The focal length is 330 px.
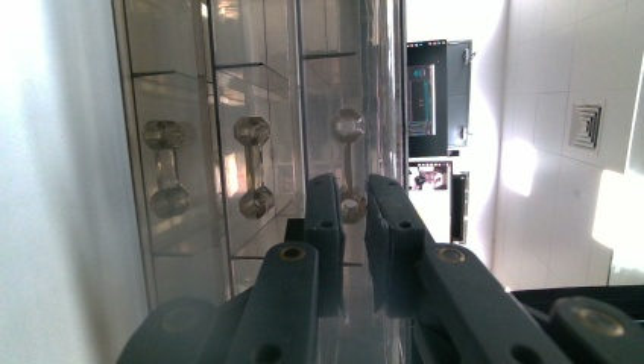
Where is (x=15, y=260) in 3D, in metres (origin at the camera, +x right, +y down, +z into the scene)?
(-0.081, 0.021, 0.087)

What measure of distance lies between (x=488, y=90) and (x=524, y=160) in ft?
2.52

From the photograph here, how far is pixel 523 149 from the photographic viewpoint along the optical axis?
3.11 meters

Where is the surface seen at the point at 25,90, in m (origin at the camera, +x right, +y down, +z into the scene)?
(-0.081, -0.026, 0.090)

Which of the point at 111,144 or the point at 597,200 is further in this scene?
the point at 597,200

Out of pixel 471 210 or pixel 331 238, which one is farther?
pixel 471 210

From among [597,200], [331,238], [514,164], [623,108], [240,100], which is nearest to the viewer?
[331,238]

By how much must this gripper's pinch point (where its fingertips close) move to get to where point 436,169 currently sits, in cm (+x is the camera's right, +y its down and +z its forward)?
(66.6, -8.8, 180.6)

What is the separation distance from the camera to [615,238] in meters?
2.32

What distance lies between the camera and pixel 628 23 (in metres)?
2.16

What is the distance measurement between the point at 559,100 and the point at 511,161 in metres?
0.74

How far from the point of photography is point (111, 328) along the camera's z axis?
116 millimetres

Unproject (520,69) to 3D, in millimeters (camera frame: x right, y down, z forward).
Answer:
(1861, -1064, 3052)

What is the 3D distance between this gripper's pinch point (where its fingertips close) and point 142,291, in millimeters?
78

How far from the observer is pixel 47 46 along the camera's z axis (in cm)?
9.6

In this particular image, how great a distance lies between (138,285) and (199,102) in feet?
0.23

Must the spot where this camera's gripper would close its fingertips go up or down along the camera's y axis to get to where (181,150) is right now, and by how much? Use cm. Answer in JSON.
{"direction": "up", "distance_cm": 1.8}

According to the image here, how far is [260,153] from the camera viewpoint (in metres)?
0.10

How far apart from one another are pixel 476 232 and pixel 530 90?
1.50 m

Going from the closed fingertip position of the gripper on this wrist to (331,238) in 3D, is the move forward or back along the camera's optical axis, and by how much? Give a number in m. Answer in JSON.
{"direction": "back", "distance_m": 0.035}

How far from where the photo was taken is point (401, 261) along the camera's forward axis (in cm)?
7.8

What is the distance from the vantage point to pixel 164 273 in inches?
4.67

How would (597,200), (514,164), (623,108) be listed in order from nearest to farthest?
(623,108) < (597,200) < (514,164)

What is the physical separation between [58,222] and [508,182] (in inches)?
148.88

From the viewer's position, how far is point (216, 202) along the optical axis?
10.6 centimetres

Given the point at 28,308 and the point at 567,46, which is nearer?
the point at 28,308

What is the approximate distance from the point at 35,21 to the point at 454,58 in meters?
3.76
